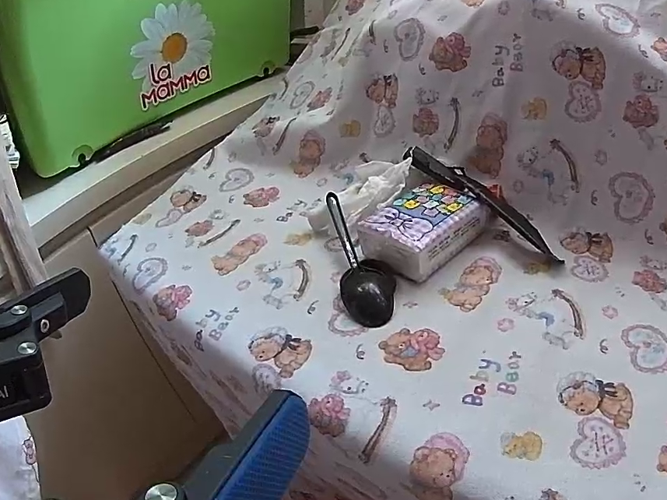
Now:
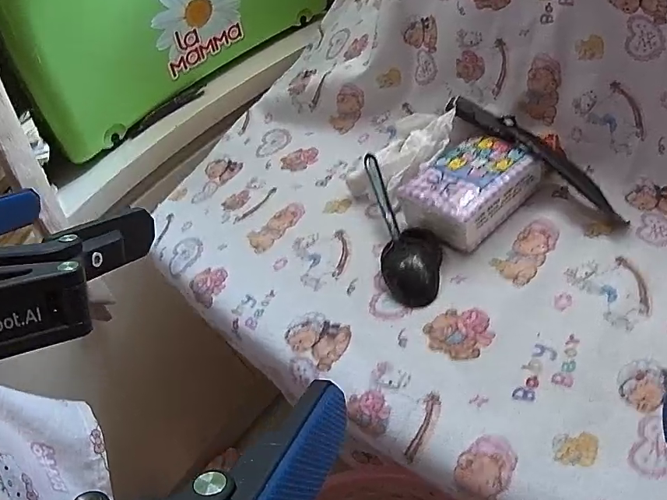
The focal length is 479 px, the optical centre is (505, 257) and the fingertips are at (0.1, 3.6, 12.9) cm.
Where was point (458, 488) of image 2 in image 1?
[413, 483]
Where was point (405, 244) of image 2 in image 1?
[363, 271]
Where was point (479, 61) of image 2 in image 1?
[433, 118]
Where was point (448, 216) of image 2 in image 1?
[404, 247]
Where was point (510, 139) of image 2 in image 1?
[459, 186]
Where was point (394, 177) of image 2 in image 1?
[353, 214]
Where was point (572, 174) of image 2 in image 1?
[514, 219]
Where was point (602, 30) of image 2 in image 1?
[546, 94]
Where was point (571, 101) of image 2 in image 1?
[515, 156]
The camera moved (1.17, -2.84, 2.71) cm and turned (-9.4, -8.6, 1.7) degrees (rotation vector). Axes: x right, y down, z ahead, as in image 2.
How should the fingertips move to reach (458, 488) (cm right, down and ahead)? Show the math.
Same point in image 1: (413, 483)
Lens distortion: significant, but it mostly cancels in the depth
With the camera's turn undone = (413, 483) rotated by (9.4, 8.6, -1.7) degrees = (494, 392)
Disparity in y = 392 − 488 = -96 px
Pixels from centre = 392 − 257 = 135 px
Depth = (focal length × move down − pixels from centre × move ahead) / disparity = (479 × (-2.84) − 135 × 2.71) / (-96) = (-1360.36 − 365.85) / (-96) = -1726.21 / (-96) = 18.0 cm
Right of the camera ≈ -1.9 cm
Down from the camera ≈ 9.5 cm
Offset = (right, down, depth) − fingertips = (-1.9, 9.5, 18.0) − (0.1, 3.6, 12.9) = (-2.0, 5.9, 5.1) cm
Between the fingers? no
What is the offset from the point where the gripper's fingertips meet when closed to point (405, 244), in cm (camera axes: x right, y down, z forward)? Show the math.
Same point in image 1: (363, 271)
Lens distortion: small
With the camera's turn undone = (363, 271) rotated by (9.4, 8.6, -1.7) degrees = (437, 196)
Disparity in y = 196 − 244 = -48 px
Pixels from centre = 196 − 257 = -61 px
Depth = (focal length × move down − pixels from centre × move ahead) / disparity = (479 × (-2.84) − (-61) × 2.71) / (-48) = (-1360.36 − (-165.31)) / (-48) = -1195.05 / (-48) = 24.9 cm
Right of the camera = (x − centre x) × depth / focal length = (405 − 505) × 24.9 / 479 = -5.2 cm
Down from the camera = (y − centre y) × depth / focal length = (244 − 257) × 24.9 / 479 = -0.7 cm
Offset = (right, down, depth) − fingertips = (-5.2, -0.7, 24.9) − (0.1, 3.6, 12.9) = (-5.3, -4.3, 12.0) cm
Between the fingers? no
